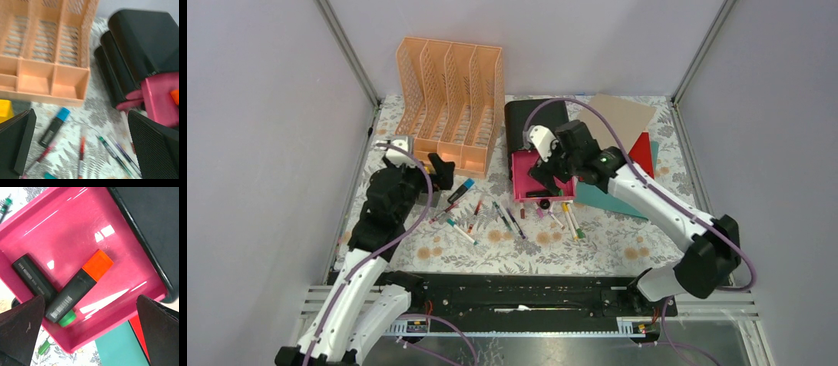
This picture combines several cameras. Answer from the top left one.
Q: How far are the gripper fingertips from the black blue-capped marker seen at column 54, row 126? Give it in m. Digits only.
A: 0.246
